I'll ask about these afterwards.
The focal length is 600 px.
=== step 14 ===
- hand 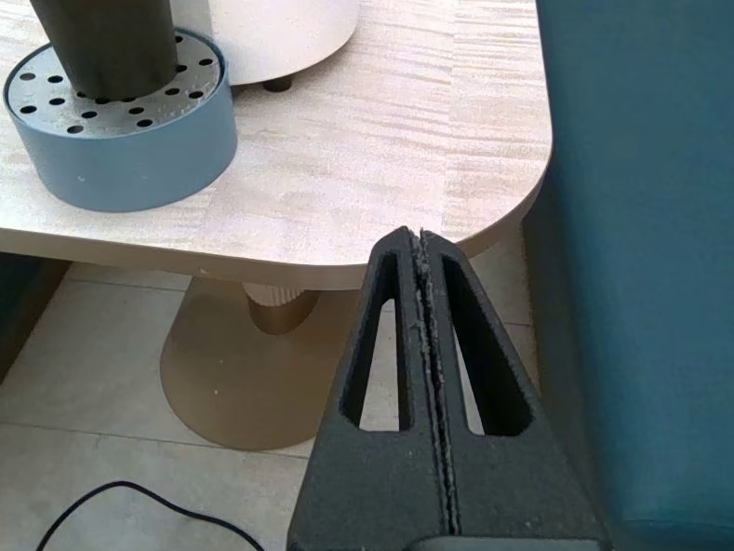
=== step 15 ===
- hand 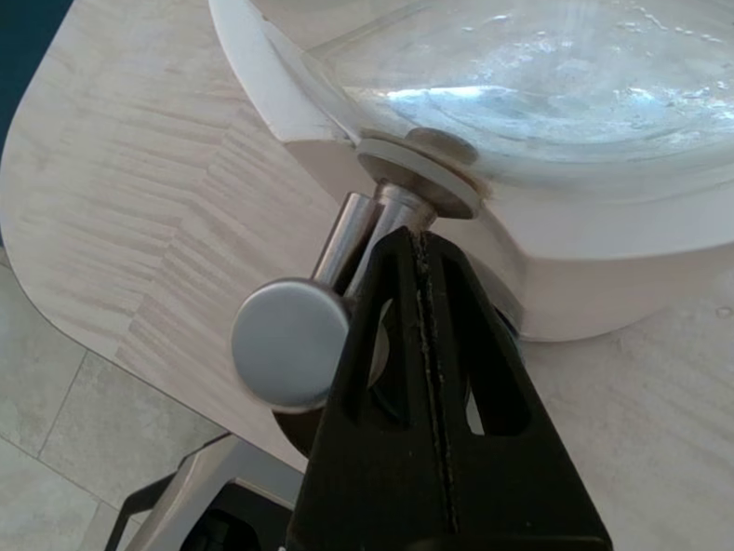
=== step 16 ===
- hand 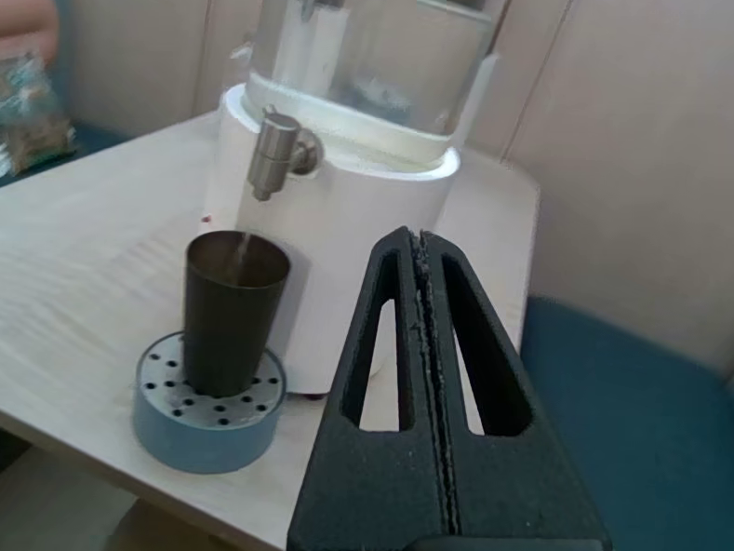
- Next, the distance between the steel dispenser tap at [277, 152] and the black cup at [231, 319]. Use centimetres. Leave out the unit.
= 12.3
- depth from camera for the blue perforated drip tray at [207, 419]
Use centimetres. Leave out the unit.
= 44.8
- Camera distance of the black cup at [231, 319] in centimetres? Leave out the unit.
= 42.7
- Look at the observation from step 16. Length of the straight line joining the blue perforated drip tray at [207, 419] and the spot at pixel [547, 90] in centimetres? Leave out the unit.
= 112.0
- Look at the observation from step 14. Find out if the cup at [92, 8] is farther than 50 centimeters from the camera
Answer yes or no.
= No
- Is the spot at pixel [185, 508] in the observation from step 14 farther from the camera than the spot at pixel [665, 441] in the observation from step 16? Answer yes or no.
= No
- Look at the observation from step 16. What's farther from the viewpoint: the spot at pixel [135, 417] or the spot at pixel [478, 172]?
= spot at pixel [478, 172]
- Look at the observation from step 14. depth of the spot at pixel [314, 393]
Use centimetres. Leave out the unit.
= 108.4
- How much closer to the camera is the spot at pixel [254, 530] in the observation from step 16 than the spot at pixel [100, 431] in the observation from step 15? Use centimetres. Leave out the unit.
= 78.5
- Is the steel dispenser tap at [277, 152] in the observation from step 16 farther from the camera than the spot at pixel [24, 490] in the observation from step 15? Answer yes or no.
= No
